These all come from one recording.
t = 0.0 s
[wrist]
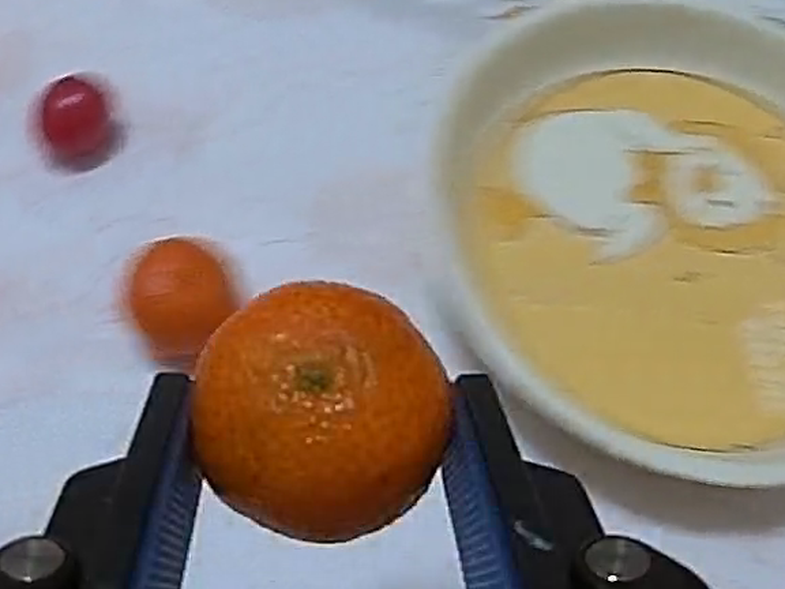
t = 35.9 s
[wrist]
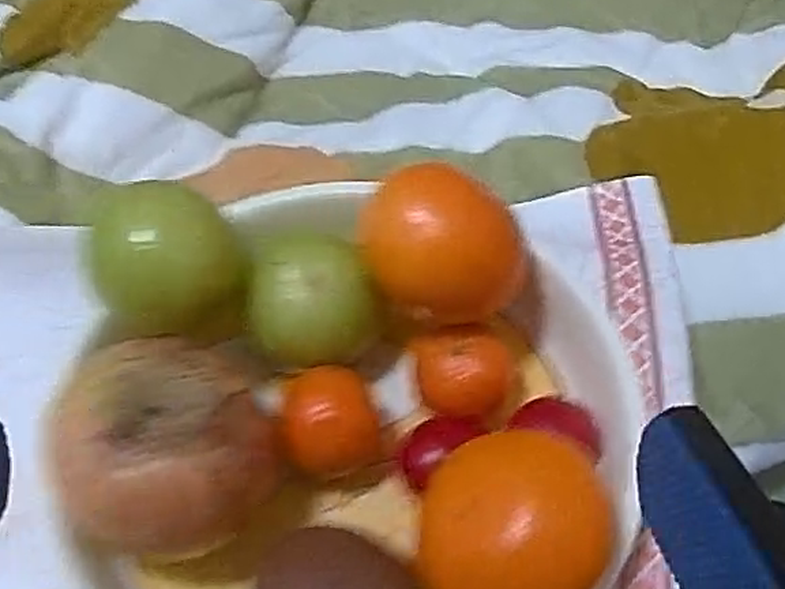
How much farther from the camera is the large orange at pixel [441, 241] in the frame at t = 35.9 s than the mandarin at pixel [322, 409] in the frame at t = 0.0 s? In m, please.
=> 0.161 m
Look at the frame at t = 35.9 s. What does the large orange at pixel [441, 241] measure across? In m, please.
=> 0.048 m
